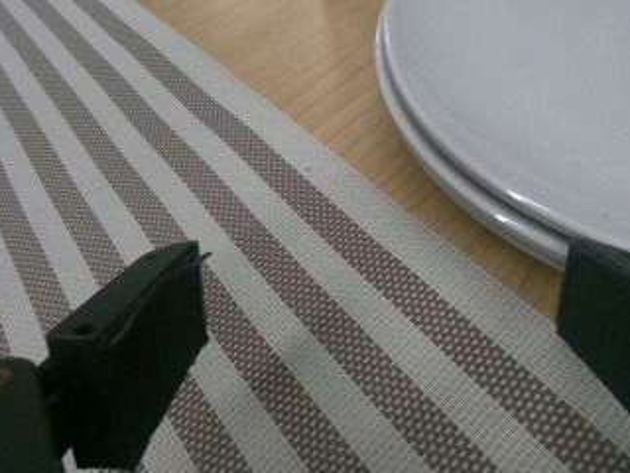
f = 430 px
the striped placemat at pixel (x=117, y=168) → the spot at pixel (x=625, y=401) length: 18.5 cm
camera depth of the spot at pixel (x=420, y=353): 11.3 cm
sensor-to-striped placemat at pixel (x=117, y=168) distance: 18.2 cm
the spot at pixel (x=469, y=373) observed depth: 10.8 cm
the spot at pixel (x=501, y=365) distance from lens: 10.7 cm
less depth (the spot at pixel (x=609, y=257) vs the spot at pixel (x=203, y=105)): the spot at pixel (x=609, y=257)
